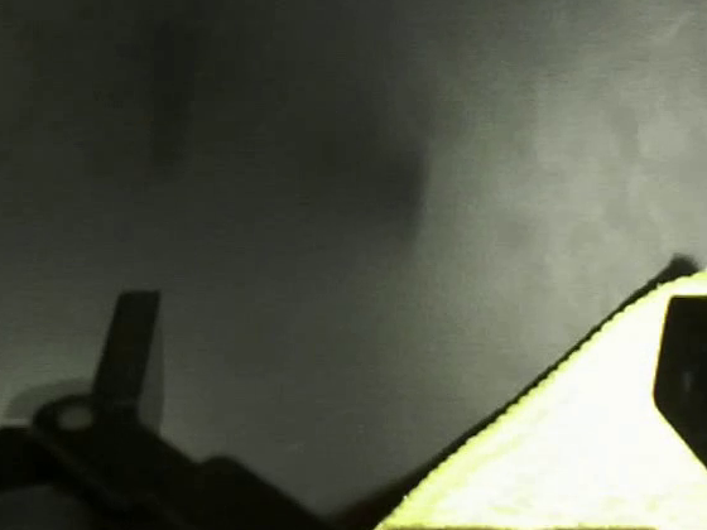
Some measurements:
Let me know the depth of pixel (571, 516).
It's roughly 248 millimetres from the lens.

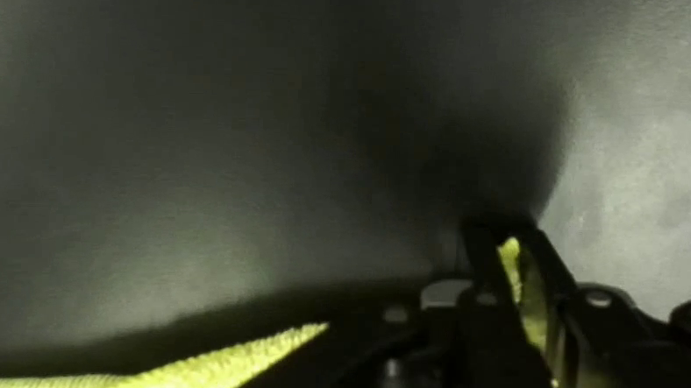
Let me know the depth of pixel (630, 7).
It's roughly 150 millimetres from the lens.

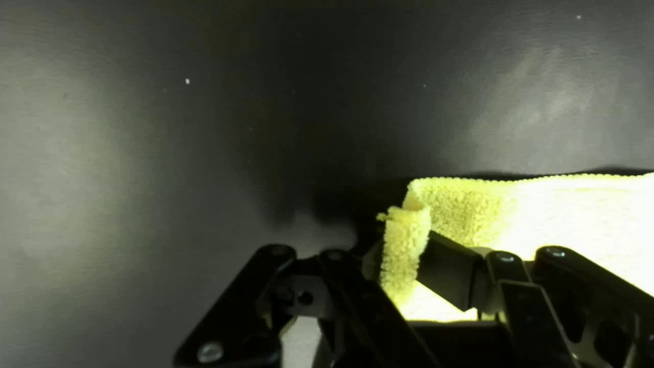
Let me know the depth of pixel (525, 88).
It's roughly 151 millimetres from the lens.

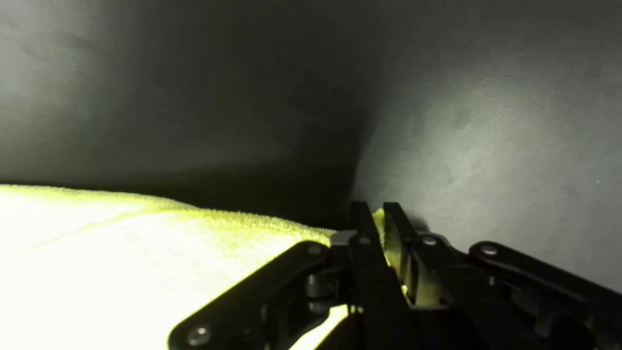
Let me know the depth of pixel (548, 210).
It's roughly 213 millimetres from the lens.

